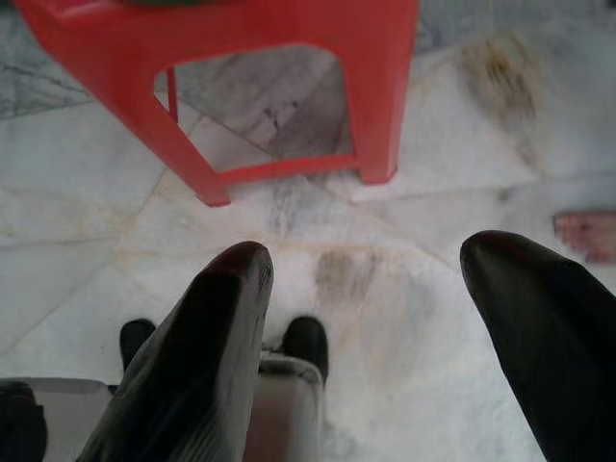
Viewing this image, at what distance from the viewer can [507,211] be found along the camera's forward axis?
65.1 centimetres

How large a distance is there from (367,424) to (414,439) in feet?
0.265

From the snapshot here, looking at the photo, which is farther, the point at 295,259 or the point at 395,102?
the point at 295,259

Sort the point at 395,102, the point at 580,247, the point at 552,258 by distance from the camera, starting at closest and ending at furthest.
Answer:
1. the point at 552,258
2. the point at 395,102
3. the point at 580,247

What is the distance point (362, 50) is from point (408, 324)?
47.6 cm

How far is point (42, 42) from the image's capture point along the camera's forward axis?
0.261 meters

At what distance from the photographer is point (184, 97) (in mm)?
702

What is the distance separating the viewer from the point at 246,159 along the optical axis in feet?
2.250

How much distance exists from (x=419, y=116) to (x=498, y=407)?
491mm

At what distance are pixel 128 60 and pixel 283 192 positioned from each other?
0.413m

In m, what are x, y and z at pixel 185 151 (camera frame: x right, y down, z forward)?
(-0.141, -0.085, 0.448)

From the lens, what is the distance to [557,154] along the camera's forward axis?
654 mm

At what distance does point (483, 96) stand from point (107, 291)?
0.731m

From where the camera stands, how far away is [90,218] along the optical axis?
2.288 feet

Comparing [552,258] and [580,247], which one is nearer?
[552,258]

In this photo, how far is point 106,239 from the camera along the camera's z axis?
0.691 metres

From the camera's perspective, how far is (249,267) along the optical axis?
80mm

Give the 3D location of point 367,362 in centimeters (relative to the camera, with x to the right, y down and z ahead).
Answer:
(9.7, 22.5, 64.6)

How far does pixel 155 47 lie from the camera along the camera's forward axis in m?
0.260

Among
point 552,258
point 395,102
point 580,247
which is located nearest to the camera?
point 552,258

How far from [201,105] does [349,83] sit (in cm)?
44.3

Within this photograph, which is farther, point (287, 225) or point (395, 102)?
point (287, 225)

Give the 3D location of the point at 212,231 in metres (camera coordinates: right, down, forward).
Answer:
(-0.166, 0.010, 0.677)
